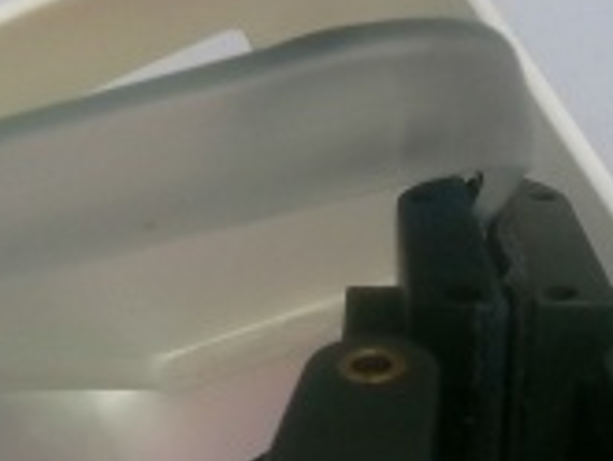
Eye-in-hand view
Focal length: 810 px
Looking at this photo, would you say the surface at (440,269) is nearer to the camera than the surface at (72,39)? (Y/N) Y
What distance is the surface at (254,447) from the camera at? 7.4 inches
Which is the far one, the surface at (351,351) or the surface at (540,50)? The surface at (540,50)
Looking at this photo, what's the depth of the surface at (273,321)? 7.4 inches
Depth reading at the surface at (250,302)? 7.1 inches
